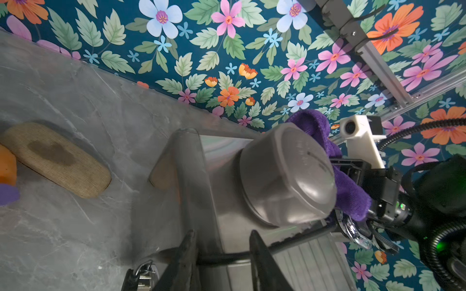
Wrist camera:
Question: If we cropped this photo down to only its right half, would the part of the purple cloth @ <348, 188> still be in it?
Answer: yes

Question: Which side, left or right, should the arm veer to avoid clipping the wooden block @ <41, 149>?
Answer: right

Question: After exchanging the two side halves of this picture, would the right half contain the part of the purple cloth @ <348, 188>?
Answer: no

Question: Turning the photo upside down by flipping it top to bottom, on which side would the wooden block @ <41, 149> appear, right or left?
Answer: left

